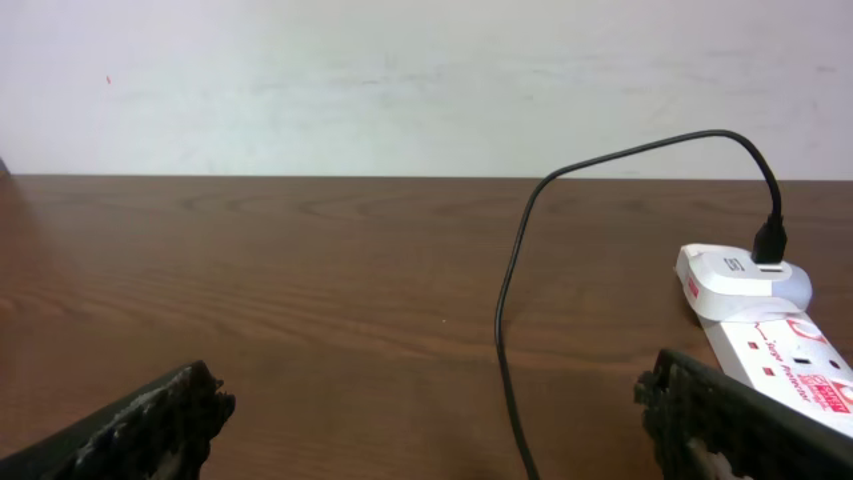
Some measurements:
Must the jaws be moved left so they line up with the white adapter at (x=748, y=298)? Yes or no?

no

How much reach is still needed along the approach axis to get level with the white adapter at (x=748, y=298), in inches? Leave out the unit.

6.8

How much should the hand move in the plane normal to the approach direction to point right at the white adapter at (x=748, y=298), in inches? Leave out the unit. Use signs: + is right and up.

8.5, -3.3

